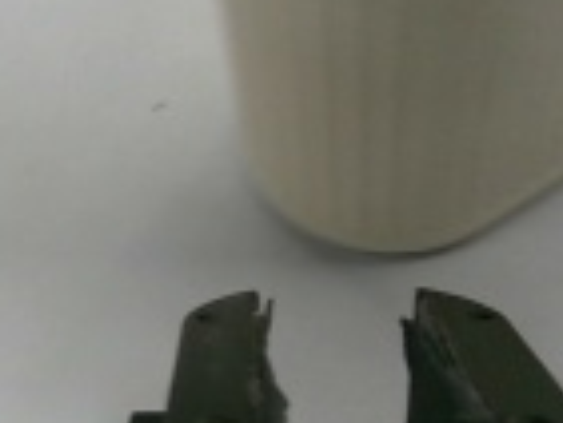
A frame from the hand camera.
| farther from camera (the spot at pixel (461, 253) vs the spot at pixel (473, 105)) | The spot at pixel (461, 253) |
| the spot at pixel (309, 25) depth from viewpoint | 11.6 centimeters |
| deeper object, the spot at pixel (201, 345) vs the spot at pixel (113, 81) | The spot at pixel (113, 81) |
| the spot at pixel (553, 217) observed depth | 15.4 centimeters |
